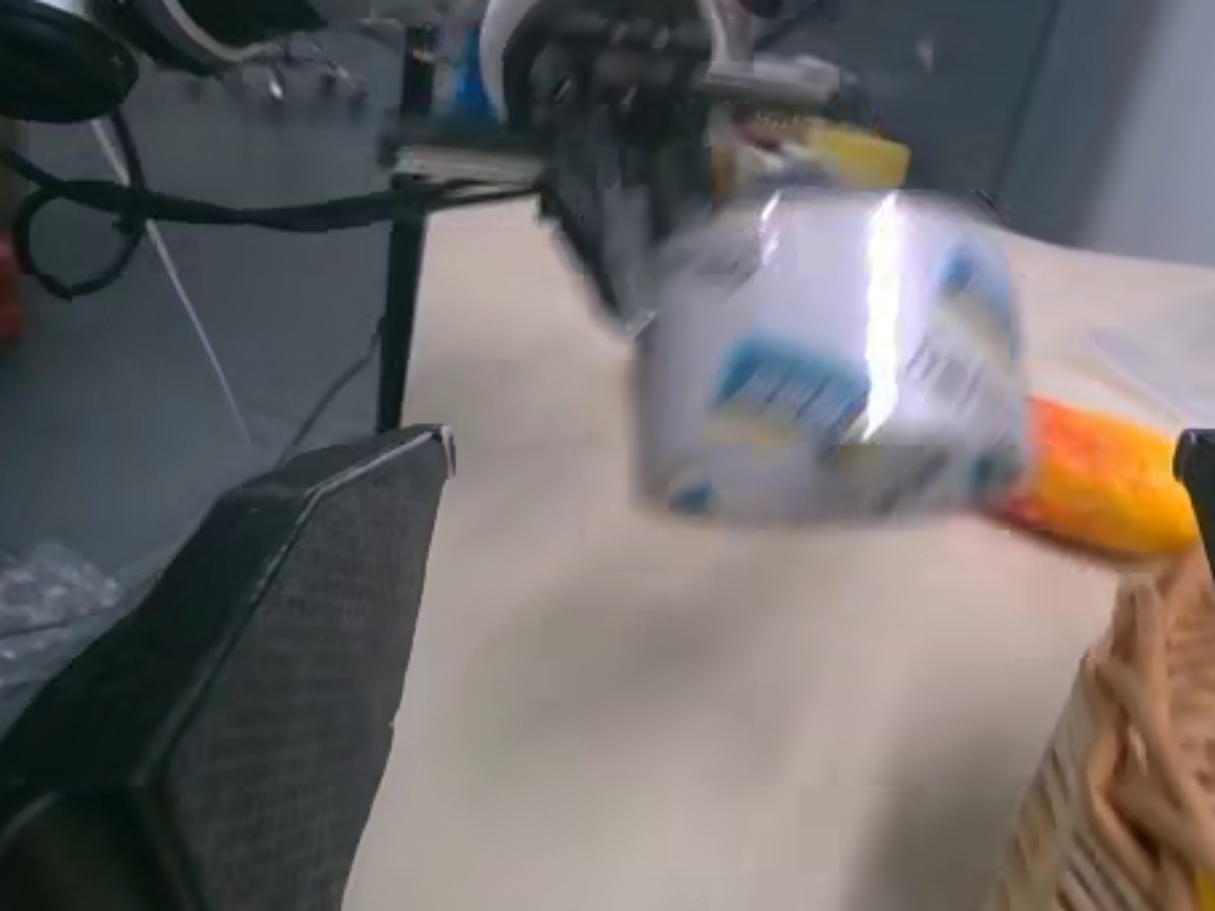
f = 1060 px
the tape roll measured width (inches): 2.9
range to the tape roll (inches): 7.3
